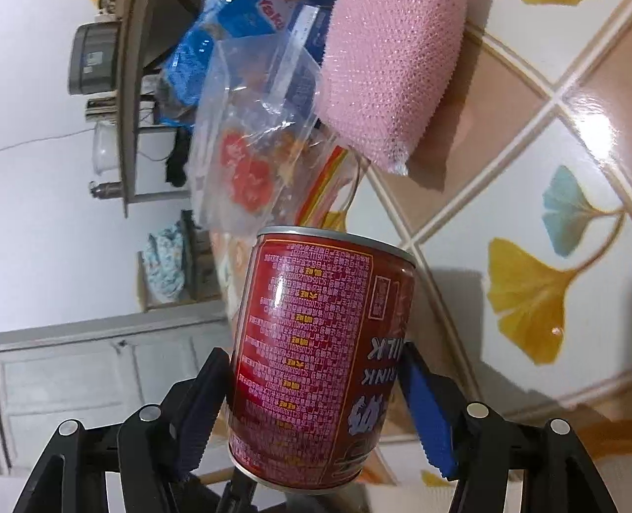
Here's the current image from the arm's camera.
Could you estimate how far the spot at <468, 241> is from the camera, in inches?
Roughly 4.3 in from the viewpoint.

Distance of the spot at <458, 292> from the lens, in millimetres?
Estimated at 116 mm.

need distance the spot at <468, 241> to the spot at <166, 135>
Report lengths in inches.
It comes to 80.5 in.

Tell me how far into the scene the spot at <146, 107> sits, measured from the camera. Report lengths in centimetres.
151.2 cm or so.

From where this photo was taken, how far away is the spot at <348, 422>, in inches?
It's about 3.5 in away.

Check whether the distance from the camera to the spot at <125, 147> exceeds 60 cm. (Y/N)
Y

